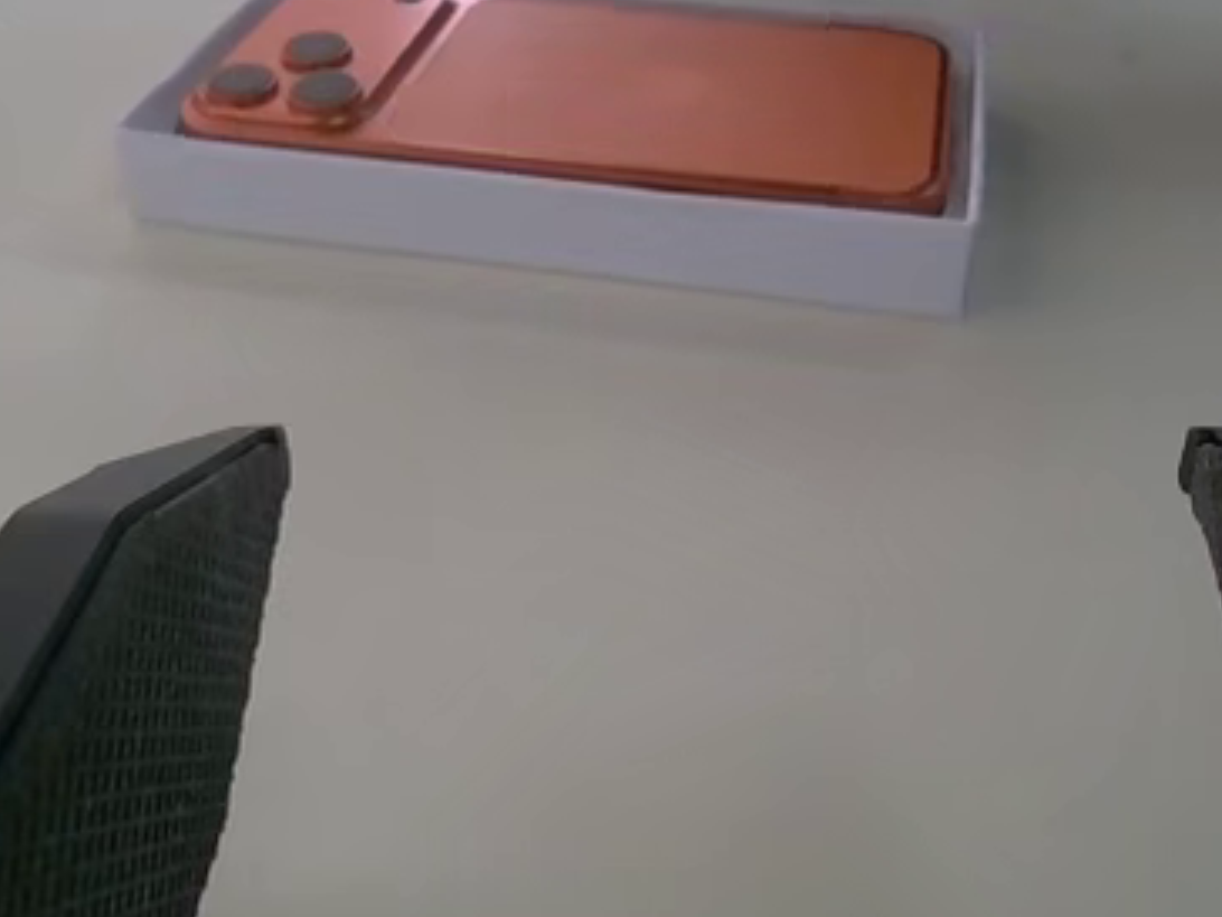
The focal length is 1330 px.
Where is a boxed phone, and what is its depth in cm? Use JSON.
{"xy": [851, 256], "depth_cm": 25.1}
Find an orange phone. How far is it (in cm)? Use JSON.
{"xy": [535, 82], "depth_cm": 28.7}
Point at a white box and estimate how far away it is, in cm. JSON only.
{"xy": [736, 246], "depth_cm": 25.6}
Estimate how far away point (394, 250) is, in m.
0.278
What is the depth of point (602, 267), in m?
0.267
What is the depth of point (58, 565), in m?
0.071
